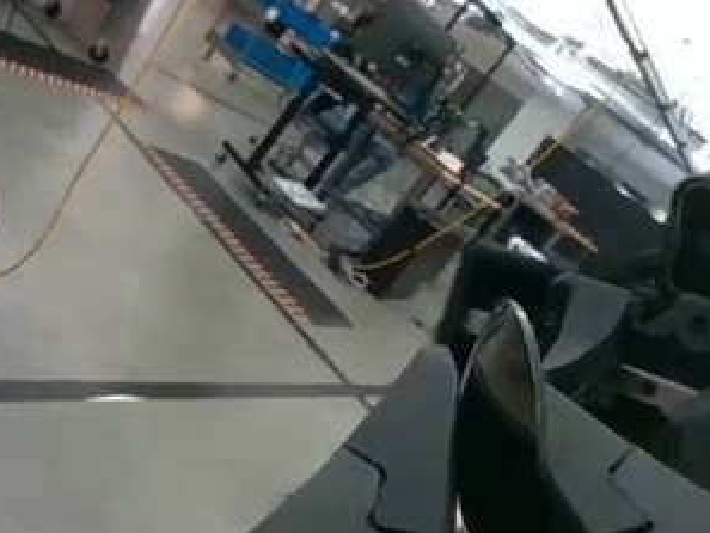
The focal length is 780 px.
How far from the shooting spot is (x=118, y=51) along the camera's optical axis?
4.783 meters

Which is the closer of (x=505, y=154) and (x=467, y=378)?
(x=467, y=378)

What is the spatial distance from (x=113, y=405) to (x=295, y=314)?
4.772 feet

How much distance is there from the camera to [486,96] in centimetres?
538.5

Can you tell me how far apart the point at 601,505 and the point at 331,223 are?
476.3cm

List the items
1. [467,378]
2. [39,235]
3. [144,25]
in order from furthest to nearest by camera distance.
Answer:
[144,25], [39,235], [467,378]

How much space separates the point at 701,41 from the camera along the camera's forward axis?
15.834ft

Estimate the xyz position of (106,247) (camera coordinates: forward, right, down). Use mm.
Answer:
(2869, -903, -71)

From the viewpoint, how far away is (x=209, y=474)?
2.128 metres

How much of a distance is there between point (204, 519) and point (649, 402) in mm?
1865

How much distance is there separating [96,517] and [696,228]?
170.2 cm

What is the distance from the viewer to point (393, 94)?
14.663 ft

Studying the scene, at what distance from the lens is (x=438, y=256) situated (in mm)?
4602

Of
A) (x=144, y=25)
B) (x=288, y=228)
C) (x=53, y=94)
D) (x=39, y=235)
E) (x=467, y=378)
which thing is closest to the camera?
(x=467, y=378)

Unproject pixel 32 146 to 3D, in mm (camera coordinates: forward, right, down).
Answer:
(3158, -1293, -481)

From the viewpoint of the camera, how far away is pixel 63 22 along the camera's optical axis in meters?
4.881

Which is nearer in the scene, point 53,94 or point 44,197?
point 44,197

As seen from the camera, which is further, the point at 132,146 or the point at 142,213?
the point at 132,146

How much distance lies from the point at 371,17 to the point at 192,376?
2.582 m

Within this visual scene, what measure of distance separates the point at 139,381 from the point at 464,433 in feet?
7.614

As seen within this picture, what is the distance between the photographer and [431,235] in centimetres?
452.1

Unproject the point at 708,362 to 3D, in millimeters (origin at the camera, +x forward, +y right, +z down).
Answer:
(254, 119, 32)

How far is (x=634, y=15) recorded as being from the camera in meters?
4.943
